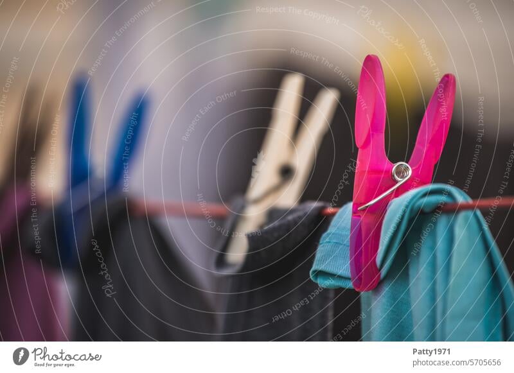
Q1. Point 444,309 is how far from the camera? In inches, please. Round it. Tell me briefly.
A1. The distance from the camera to point 444,309 is 11 inches.

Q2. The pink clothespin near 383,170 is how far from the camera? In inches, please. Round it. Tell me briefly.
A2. The distance from the camera to the pink clothespin near 383,170 is 11 inches.

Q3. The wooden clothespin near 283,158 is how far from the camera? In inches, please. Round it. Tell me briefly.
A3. The distance from the camera to the wooden clothespin near 283,158 is 13 inches.

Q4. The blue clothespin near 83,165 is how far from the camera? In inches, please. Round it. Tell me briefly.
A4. The distance from the camera to the blue clothespin near 83,165 is 13 inches.

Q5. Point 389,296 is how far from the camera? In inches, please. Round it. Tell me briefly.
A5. The distance from the camera to point 389,296 is 12 inches.

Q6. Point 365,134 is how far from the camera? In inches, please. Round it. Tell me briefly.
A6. The distance from the camera to point 365,134 is 11 inches.

